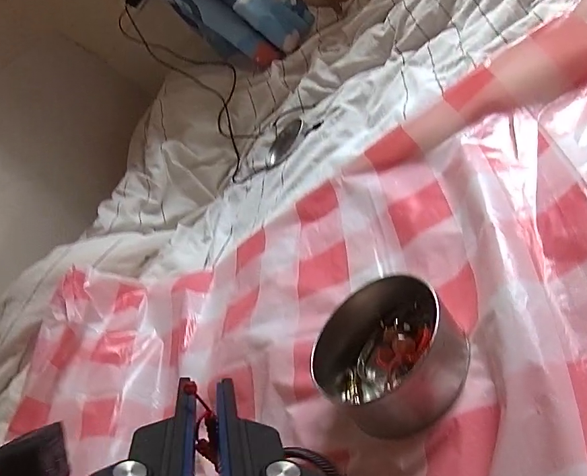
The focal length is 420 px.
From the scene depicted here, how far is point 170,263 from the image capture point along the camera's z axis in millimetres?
678

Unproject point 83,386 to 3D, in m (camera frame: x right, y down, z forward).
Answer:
(-0.263, 0.186, 0.450)

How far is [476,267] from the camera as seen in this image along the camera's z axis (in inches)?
10.64

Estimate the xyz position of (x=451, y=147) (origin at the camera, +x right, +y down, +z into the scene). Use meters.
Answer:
(0.149, -0.086, 0.362)

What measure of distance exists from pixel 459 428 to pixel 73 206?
0.988 metres

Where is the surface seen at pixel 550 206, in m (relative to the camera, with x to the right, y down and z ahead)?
(0.177, -0.027, 0.242)

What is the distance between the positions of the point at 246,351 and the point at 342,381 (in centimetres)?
14.0

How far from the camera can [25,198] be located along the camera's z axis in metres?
0.846

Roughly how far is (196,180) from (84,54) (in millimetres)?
728

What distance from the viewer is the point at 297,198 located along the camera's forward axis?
0.531 metres

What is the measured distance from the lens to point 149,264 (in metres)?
0.687

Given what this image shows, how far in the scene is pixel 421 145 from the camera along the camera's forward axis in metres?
0.402

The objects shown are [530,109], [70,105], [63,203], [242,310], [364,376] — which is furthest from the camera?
[70,105]

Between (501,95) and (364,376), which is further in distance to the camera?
(501,95)

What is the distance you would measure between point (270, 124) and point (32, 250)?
605mm

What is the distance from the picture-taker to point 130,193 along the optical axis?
2.563 feet

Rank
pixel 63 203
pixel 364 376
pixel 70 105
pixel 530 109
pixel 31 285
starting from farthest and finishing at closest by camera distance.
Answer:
pixel 70 105 > pixel 63 203 > pixel 31 285 > pixel 530 109 > pixel 364 376

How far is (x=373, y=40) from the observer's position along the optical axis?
26.09 inches

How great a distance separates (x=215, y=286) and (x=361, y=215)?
24.3cm

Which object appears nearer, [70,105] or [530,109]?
[530,109]

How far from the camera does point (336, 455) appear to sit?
0.254m

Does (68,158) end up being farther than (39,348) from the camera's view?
Yes

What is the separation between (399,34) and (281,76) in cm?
30.1
